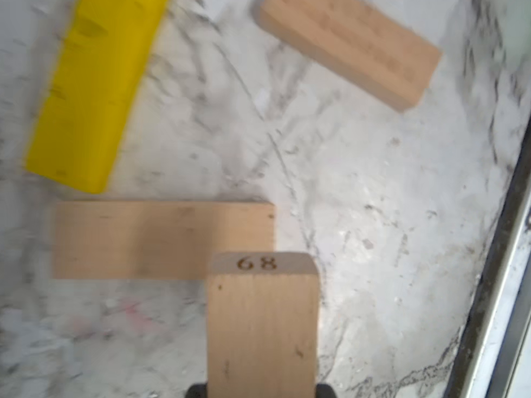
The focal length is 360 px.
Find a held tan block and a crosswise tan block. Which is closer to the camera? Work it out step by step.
Held tan block: pixel (261, 335), depth: about 7.7 cm
Crosswise tan block: pixel (153, 239), depth: about 14.8 cm
Depths: 7.7 < 14.8
Closer to the camera: held tan block
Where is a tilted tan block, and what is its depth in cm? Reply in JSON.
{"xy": [345, 32], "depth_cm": 15.1}
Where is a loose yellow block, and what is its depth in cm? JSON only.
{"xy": [98, 70], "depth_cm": 14.4}
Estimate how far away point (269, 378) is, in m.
0.08
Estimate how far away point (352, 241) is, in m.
0.17
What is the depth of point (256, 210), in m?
0.15
